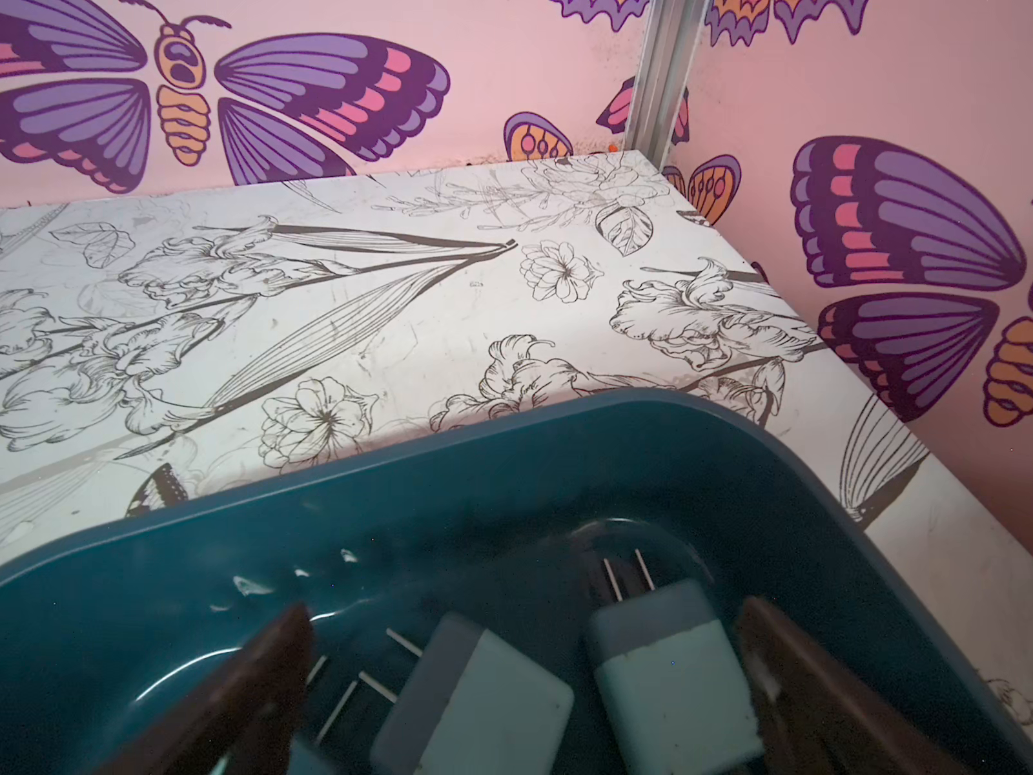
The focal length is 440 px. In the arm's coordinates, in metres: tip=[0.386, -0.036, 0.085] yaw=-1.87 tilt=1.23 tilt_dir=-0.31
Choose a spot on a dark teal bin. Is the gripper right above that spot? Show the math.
Dark teal bin: pixel (474, 520)
Going straight down, the gripper lands at: (524, 683)
Error right in the picture ≈ -0.020 m
Error up in the picture ≈ 0.047 m
Picture right, in the arm's axes = (cos(yaw), sin(yaw)) = (cos(-1.87), sin(-1.87)) = (-0.295, -0.956)
Picture up, in the arm's axes = (-sin(yaw), cos(yaw)) = (0.956, -0.295)
Move = error right × picture right + error up × picture up = -0.020 × (-0.295, -0.956) + 0.047 × (0.956, -0.295) = (0.051, 0.005) m
Goal = tip + move = (0.386, -0.036) + (0.051, 0.005) = (0.437, -0.031) m
Distance to move = √(0.051² + 0.005²) = 0.051 m
Lined up (within 0.02 m)? 0.051 ≥ 0.02, so no
